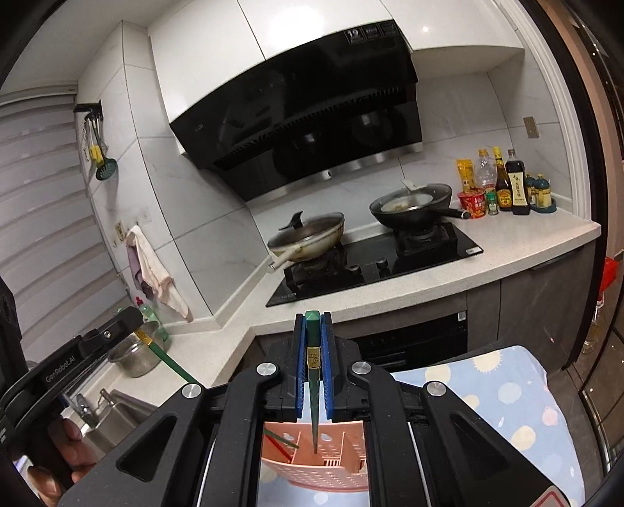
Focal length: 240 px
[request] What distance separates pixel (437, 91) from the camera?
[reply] 81.4 centimetres.
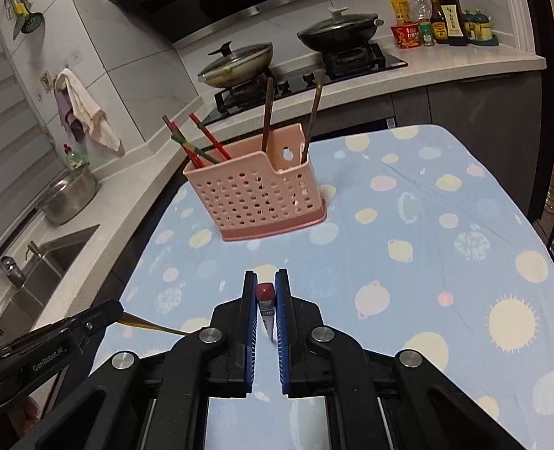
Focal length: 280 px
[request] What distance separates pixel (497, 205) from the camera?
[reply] 32.4 centimetres.
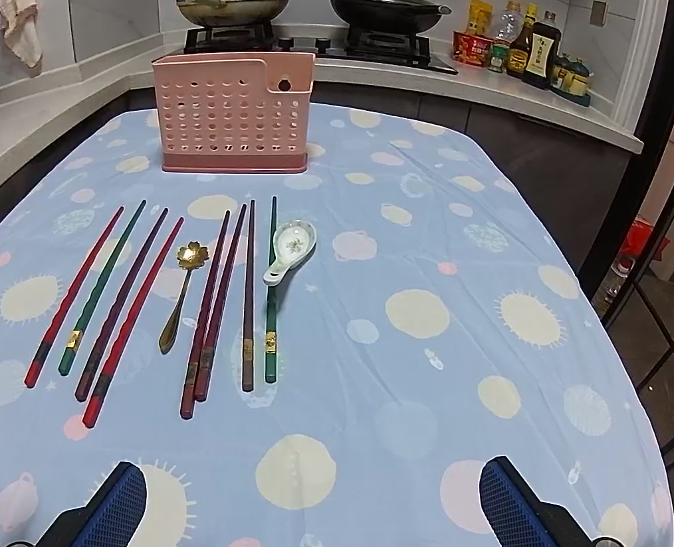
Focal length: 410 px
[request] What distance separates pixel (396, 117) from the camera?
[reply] 66.9 centimetres.
